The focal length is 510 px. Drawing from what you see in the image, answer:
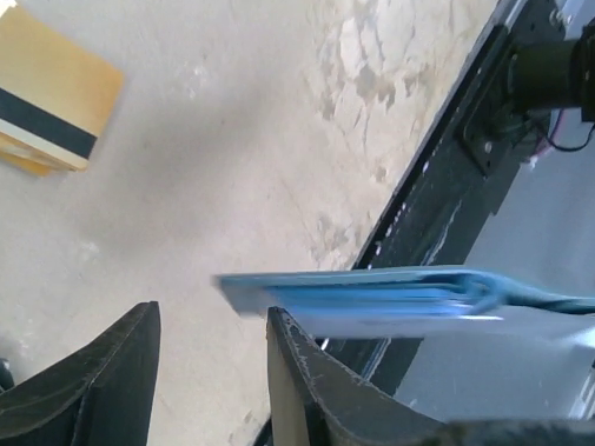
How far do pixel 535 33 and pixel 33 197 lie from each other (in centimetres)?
50.5

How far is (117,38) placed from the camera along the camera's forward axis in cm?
27.4

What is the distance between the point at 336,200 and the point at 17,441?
363 mm

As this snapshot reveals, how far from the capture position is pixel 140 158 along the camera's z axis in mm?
292

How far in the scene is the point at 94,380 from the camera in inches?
3.30

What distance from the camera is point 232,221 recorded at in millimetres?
342

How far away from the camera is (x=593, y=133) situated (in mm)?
666

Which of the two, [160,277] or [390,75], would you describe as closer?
[160,277]

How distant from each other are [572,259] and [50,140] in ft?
2.135

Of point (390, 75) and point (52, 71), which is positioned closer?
point (52, 71)

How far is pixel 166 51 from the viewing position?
0.965 ft

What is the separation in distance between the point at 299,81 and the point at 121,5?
0.136 m

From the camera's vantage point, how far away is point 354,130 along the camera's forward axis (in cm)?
40.6

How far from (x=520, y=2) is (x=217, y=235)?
1.338 ft

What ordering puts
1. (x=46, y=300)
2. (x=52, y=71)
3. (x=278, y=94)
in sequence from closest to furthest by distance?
1. (x=52, y=71)
2. (x=46, y=300)
3. (x=278, y=94)

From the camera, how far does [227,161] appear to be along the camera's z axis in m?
0.332

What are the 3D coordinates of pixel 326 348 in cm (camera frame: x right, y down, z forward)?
(2.3, 10.3, 41.5)

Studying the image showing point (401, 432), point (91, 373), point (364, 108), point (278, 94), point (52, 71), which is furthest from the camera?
point (364, 108)

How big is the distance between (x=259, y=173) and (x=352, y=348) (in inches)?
7.04

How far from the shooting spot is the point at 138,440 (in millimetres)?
110

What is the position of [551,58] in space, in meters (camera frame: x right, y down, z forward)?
(0.224, -0.146, 0.479)

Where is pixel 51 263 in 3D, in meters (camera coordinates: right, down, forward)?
(-0.136, 0.022, 0.265)

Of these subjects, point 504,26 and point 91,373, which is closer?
point 91,373
